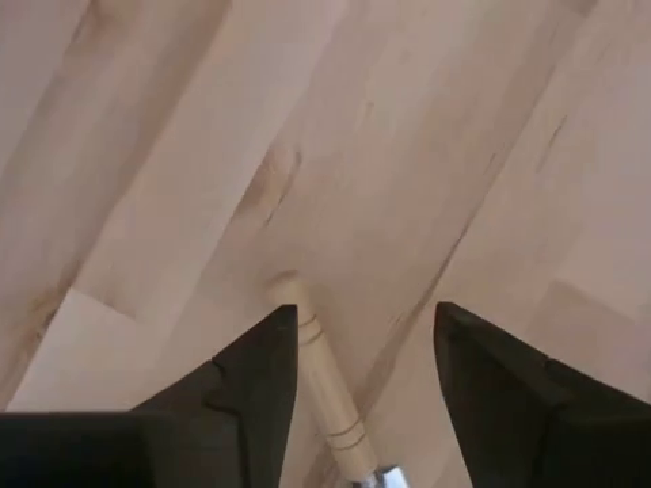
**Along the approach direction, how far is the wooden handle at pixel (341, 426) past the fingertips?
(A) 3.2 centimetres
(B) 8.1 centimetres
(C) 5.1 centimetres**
C

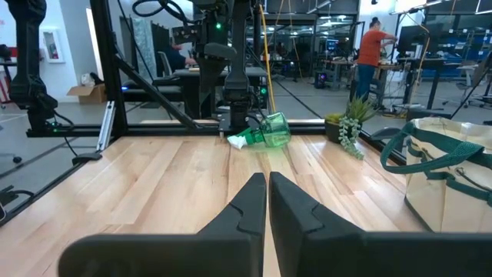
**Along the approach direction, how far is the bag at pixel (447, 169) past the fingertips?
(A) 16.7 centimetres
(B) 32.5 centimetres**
A

